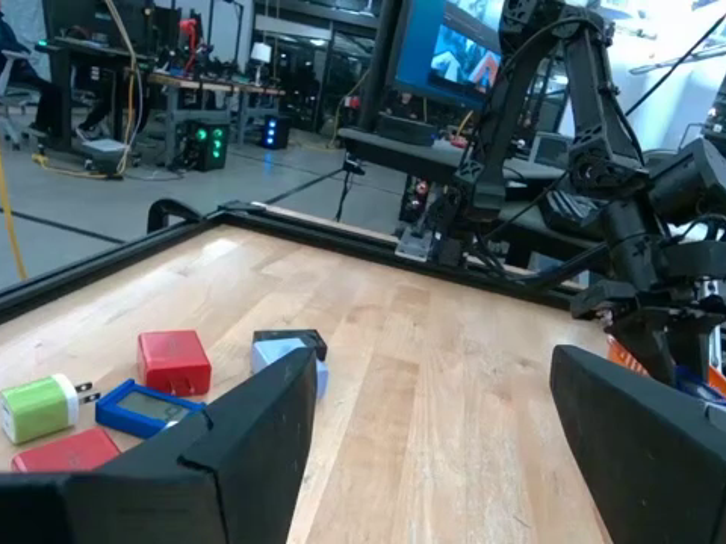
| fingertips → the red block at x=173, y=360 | 0.311 m |
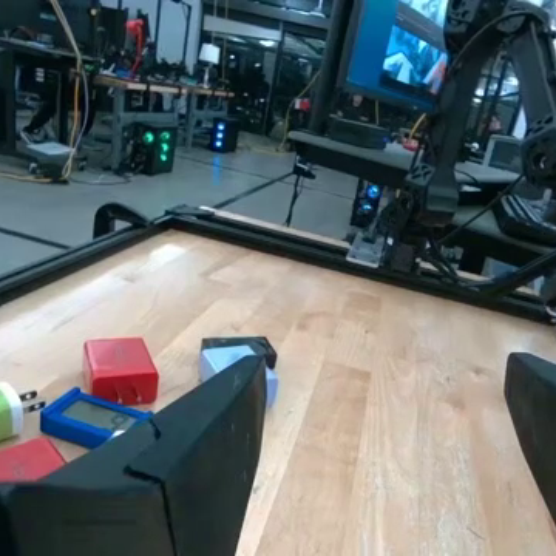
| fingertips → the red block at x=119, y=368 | 0.310 m |
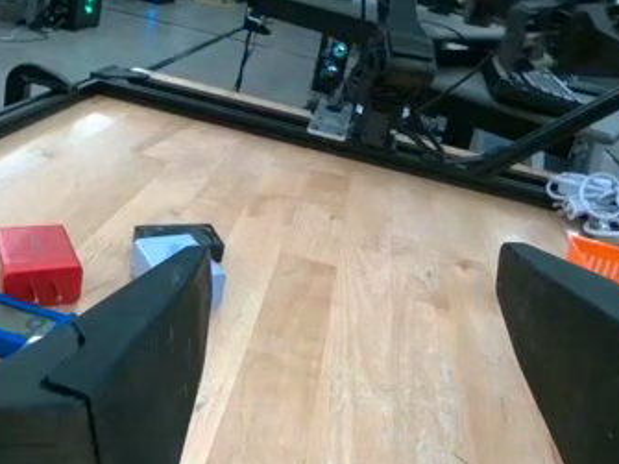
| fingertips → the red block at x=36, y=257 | 0.315 m |
